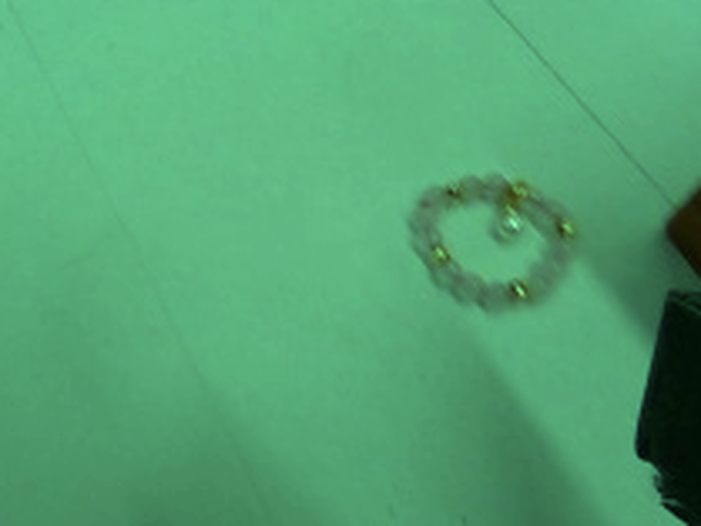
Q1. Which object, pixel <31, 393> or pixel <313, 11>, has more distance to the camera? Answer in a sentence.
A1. Between pixel <31, 393> and pixel <313, 11>, the more distant from the lens is pixel <313, 11>.

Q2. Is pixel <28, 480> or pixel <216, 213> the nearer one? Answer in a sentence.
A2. Between pixel <216, 213> and pixel <28, 480>, the nearer to the camera turns out to be pixel <28, 480>.

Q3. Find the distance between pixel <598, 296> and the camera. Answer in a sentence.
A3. From the viewpoint of this photo, pixel <598, 296> is 13.8 cm away.

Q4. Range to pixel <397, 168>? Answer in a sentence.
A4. Along the camera's viewing axis, pixel <397, 168> is 14.6 cm out.

